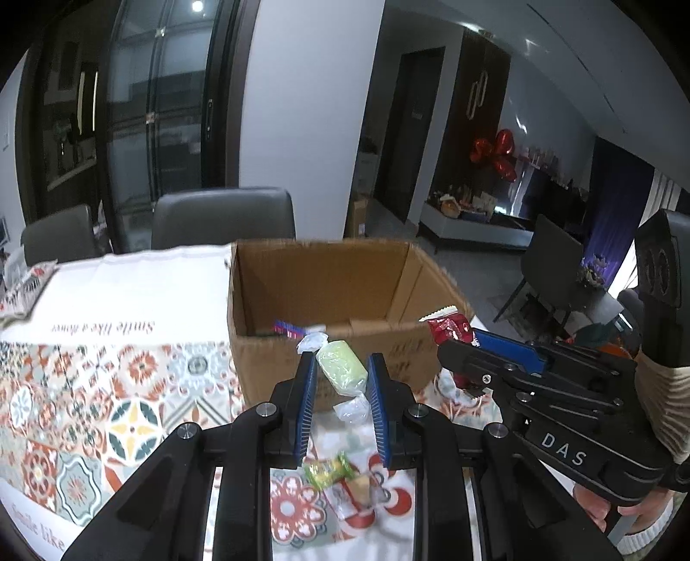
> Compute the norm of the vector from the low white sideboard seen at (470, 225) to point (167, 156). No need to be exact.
240 cm.
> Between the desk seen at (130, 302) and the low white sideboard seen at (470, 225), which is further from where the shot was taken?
The low white sideboard.
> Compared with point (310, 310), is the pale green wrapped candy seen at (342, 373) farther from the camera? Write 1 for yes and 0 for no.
0
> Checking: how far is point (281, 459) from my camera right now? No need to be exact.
7 cm.
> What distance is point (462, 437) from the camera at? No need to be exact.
7 cm.
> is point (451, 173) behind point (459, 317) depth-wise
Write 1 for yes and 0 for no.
1
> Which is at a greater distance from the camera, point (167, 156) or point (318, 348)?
Point (167, 156).
